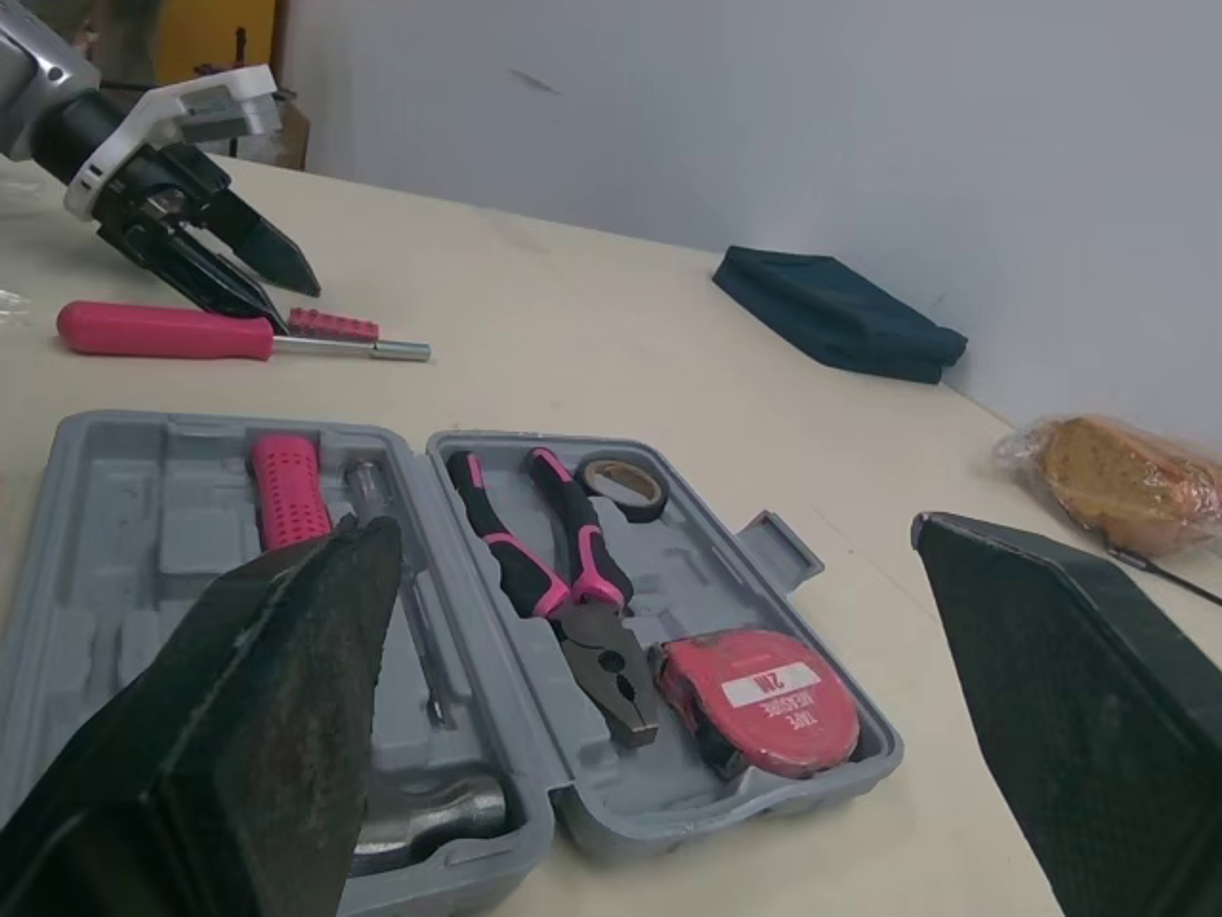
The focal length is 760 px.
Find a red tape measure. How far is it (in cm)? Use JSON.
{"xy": [760, 702], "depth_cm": 24.0}
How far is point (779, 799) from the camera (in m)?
0.215
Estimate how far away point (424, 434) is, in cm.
36.4
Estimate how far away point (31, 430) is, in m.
0.275
